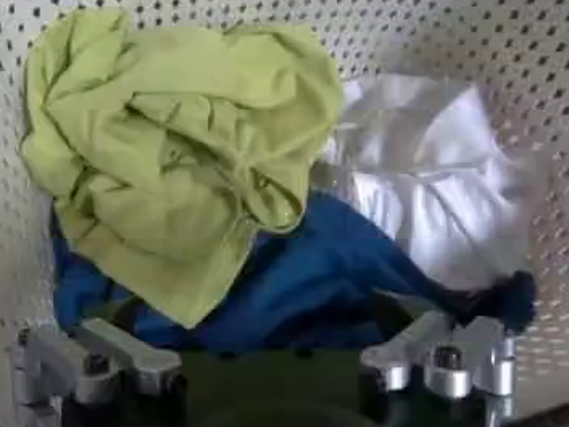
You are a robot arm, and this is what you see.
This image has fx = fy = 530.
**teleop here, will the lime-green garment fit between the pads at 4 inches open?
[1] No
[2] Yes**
[1]

